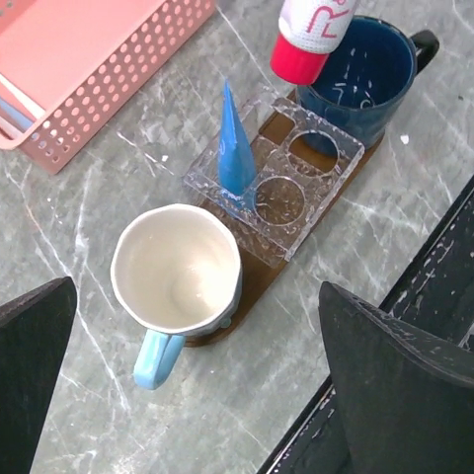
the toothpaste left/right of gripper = right
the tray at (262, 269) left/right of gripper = right
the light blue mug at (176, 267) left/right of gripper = left
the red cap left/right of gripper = right
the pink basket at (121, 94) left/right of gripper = left
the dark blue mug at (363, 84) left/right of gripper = right
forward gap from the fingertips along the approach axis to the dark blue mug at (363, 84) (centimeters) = 28.3
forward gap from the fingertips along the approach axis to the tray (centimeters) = 14.0
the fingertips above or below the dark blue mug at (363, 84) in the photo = below
